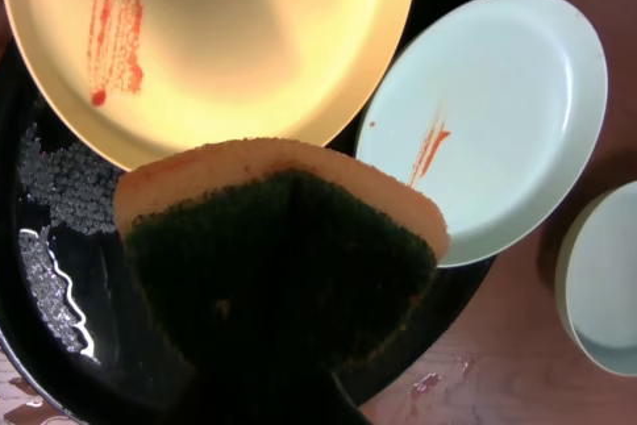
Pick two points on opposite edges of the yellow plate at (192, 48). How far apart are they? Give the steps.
Real size ≈ 17.0 cm
Edge pixels: (25, 60), (388, 60)
Size in the image = 388 - 25 = 363 px
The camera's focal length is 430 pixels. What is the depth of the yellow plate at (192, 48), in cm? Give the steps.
Depth = focal length × real size / size in the image = 430 × 17.0 / 363 = 20.1 cm
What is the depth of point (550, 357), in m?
0.50
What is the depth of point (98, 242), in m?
0.23
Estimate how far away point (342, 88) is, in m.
0.23
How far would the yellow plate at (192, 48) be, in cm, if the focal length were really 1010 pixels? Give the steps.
Depth = focal length × real size / size in the image = 1010 × 17.0 / 363 = 47.3 cm
